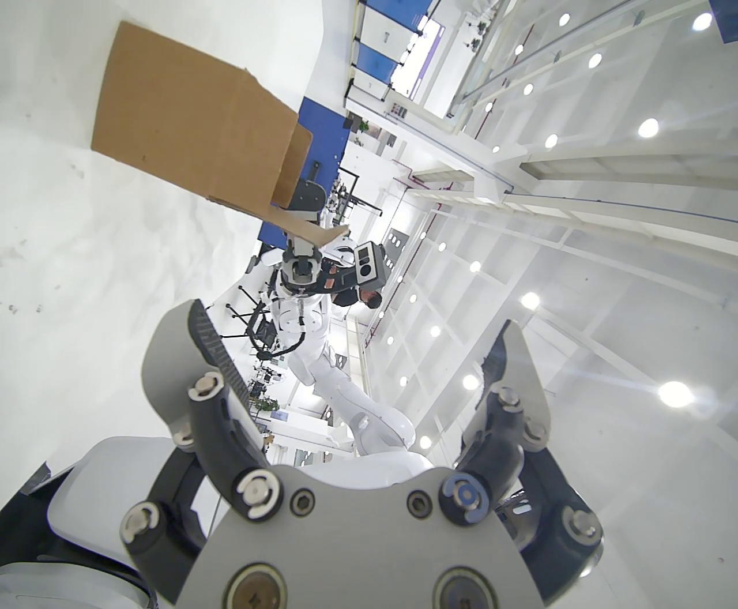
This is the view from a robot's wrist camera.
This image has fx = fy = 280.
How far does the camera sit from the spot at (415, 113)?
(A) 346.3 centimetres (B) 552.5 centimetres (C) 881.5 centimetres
B
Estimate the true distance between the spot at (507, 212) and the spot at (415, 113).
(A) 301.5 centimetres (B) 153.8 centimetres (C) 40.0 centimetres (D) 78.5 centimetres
A
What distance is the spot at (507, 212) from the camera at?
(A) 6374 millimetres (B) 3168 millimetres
A
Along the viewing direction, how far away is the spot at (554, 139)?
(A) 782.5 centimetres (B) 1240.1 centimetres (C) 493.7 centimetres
C
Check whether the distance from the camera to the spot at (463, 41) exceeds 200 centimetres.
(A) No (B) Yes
B
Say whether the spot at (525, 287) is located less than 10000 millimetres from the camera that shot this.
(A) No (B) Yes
B
